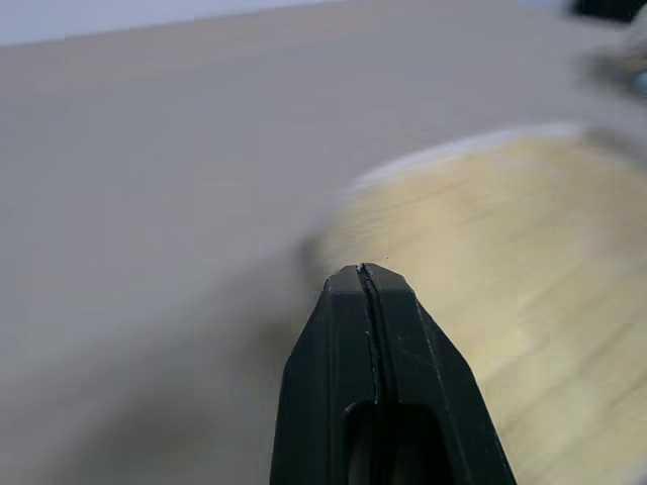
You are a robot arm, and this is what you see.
The distance between the camera and point column 447, row 380 comes out to 0.061 m.
Point column 447, row 380 and point column 612, row 419 sit about 0.096 m from each other.
Seen from the camera, point column 578, row 347 lies at a depth of 0.141 m.
The distance between the lens and point column 612, row 419 is 0.120 m.
In this image, the depth of point column 387, row 318 is roughly 0.069 m.
Seen from the camera, point column 630, row 424 lies at a depth of 0.119 m.
In the real scene, point column 562, row 323 and point column 446, row 365 are separated by 0.110 m, point to point.
In terms of distance to the camera, between point column 446, row 365 and point column 562, row 323 the larger belongs to point column 562, row 323.
